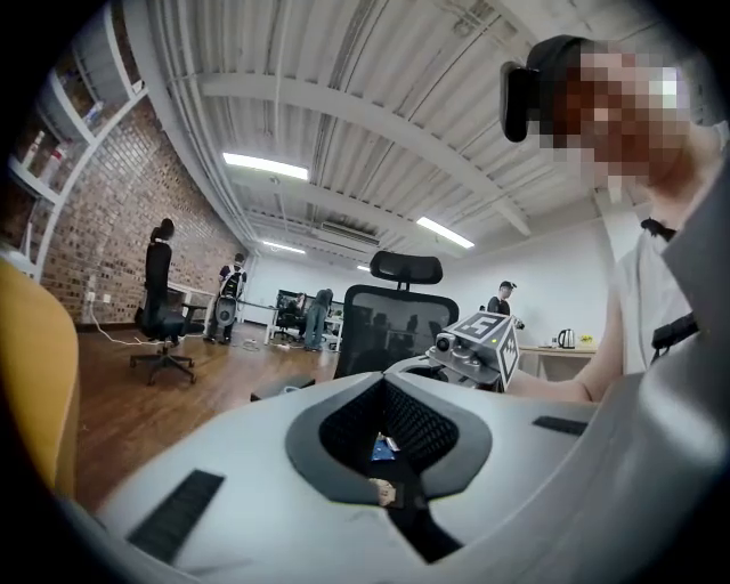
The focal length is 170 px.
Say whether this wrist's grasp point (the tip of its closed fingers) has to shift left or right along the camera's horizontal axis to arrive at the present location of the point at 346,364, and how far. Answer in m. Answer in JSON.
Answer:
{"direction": "left", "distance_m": 0.138}

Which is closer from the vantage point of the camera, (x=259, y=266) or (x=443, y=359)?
(x=443, y=359)

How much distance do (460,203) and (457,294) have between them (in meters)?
2.022

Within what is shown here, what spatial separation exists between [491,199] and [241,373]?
3774mm

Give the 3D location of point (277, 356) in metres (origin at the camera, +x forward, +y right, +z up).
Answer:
(2.400, -1.613, -1.107)

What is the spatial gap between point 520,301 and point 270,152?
15.346ft

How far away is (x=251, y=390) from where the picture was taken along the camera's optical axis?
1.196 metres

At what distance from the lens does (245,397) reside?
1.067m

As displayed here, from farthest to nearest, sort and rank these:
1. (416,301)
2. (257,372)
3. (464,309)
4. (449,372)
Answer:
(464,309) → (257,372) → (416,301) → (449,372)

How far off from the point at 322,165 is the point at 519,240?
3637 mm

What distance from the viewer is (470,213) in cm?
270.4

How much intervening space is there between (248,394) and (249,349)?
1.464m

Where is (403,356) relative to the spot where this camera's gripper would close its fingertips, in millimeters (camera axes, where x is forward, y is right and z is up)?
(554, 87, -228)

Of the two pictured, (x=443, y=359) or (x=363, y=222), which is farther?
(x=363, y=222)

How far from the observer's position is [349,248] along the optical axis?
452.4 centimetres

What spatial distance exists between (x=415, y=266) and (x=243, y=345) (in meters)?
3.107

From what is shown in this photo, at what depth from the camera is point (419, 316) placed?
73.7cm

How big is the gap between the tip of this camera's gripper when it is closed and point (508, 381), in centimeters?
15.7

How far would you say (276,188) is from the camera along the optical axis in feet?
8.054

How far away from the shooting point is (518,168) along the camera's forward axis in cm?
162.0

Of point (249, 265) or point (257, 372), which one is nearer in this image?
point (257, 372)

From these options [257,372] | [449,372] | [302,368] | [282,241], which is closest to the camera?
[449,372]

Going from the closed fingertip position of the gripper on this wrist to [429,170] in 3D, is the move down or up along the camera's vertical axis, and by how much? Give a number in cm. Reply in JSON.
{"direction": "up", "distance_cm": 169.1}

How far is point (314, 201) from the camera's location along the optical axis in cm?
273.2

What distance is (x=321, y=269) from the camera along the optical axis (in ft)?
15.352

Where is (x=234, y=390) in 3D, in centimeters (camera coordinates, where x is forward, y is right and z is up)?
(108.4, -123.6, -88.7)

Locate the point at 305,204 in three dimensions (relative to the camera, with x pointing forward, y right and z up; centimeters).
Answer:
(326.0, -156.0, 172.3)
